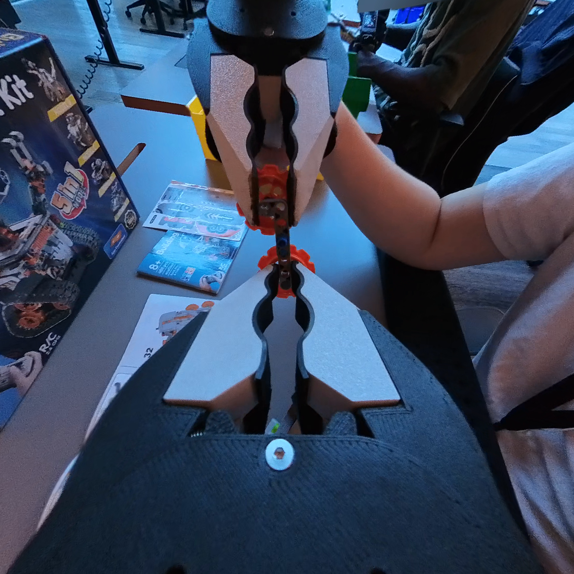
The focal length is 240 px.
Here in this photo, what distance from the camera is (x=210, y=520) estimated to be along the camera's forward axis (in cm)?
4.2

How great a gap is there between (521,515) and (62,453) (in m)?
0.446

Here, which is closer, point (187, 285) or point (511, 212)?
point (511, 212)

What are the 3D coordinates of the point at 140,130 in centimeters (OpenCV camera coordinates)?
(-34.5, -37.0, 56.8)

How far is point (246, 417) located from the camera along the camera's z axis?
264 millimetres

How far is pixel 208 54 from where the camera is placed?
0.452 feet

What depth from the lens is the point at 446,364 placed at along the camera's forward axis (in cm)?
30.3

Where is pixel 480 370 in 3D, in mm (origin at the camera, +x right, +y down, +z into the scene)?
(259, 112, 322)

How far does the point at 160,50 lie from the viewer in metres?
2.852

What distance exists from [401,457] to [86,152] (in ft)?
1.326

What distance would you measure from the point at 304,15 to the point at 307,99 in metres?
0.061

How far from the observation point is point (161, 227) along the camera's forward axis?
1.335ft

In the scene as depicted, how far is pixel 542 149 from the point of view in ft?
7.572

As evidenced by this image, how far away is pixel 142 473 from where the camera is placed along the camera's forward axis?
48mm

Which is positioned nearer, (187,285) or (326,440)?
(326,440)

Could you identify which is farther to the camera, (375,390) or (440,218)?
(440,218)

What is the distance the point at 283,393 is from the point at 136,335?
0.652ft
